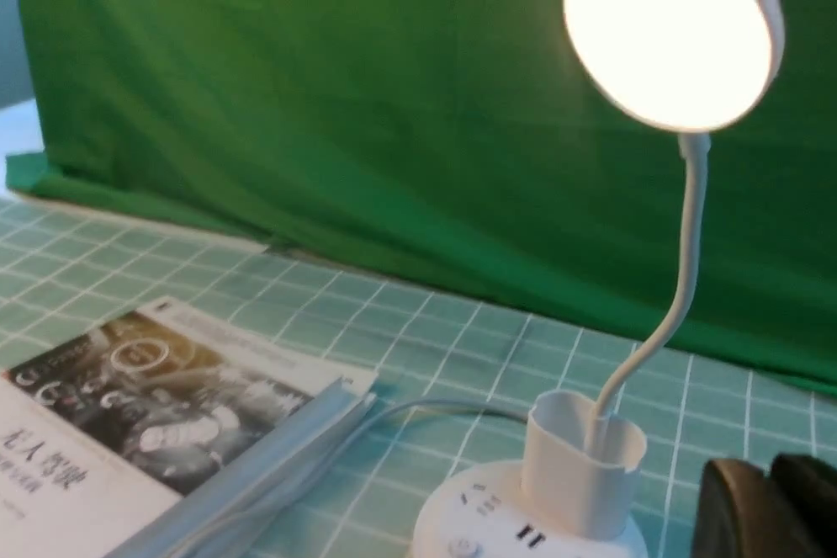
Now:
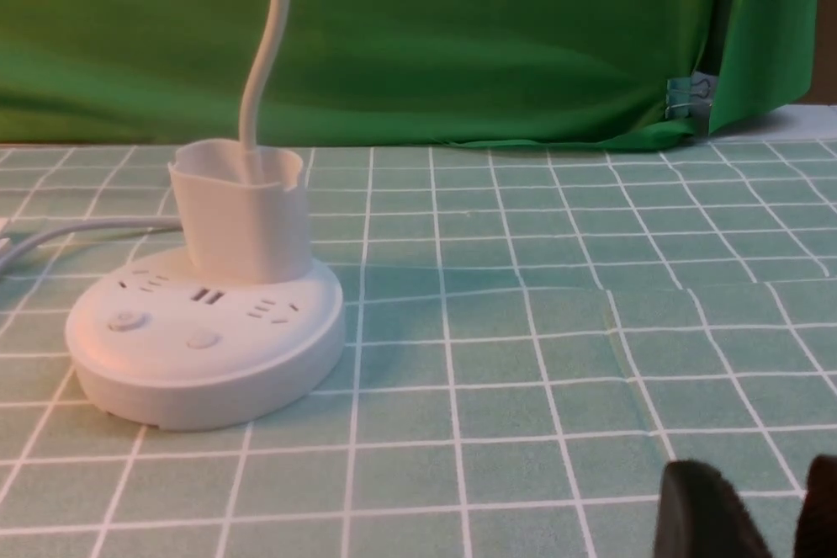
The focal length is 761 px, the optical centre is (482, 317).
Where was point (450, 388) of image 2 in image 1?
out of view
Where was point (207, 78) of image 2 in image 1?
[557, 265]
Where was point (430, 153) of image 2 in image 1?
[750, 379]
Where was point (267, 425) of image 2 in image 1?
out of view
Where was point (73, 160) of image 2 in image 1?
[431, 307]
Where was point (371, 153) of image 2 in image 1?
[690, 362]
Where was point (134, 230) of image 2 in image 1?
[471, 408]
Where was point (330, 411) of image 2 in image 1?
out of view
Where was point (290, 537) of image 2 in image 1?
out of view
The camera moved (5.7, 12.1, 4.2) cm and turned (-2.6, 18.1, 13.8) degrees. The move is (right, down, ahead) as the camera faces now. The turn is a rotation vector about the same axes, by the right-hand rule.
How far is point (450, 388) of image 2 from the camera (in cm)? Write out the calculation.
In image 1: out of view, so can't triangulate
Depth by eye: about 37.2 cm
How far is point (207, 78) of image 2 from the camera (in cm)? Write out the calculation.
In image 1: (557, 265)
Lens distortion: small
Corrected for the turn = (557, 265) rotated by (2.6, -18.1, -13.8) degrees = (296, 241)
Disparity in y = 241 - 78 = 163 px
Pixels from centre = 241 - 317 = -76 px
Depth = (focal length * move down - pixels from centre * move ahead) / disparity = (761 * 12.1 - (-76) * 4.2) / 163 = (9208.1 - (-319.2)) / 163 = 9527.3 / 163 = 58.4 cm
